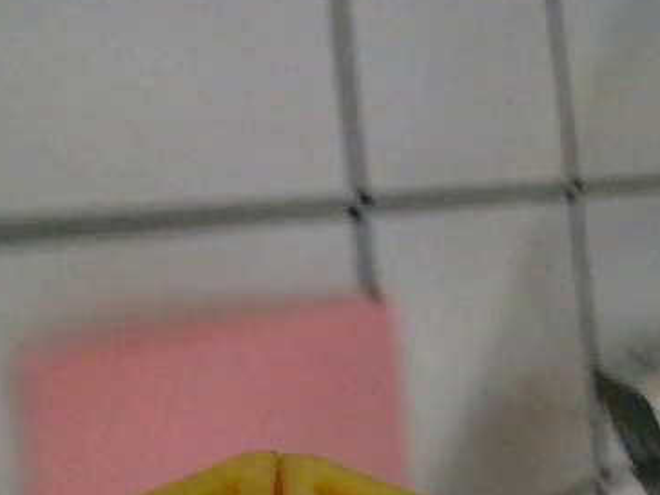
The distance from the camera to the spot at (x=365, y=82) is 18.8 centimetres.
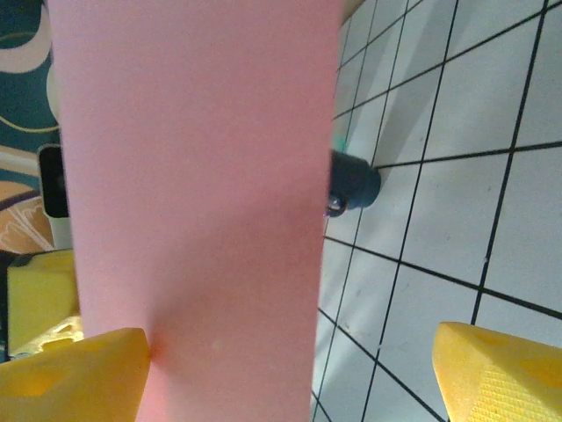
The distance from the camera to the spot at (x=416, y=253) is 31.8 centimetres.
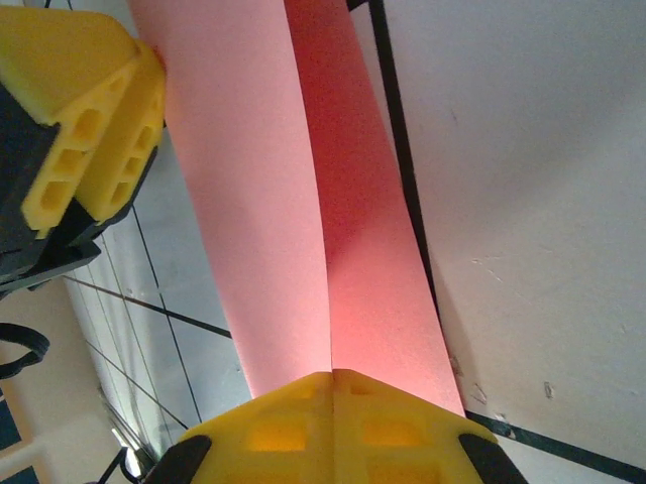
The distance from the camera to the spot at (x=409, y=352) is 10.3 centimetres.
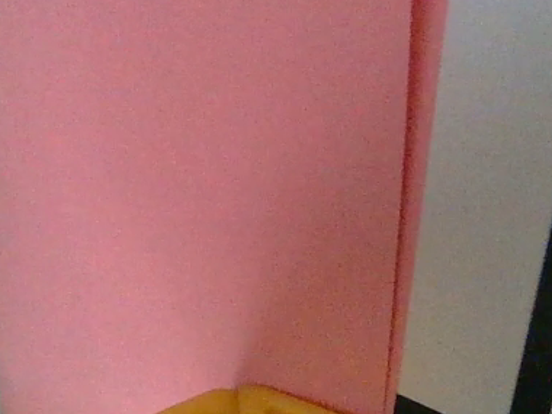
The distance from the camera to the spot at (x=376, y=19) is 6.8 centimetres.
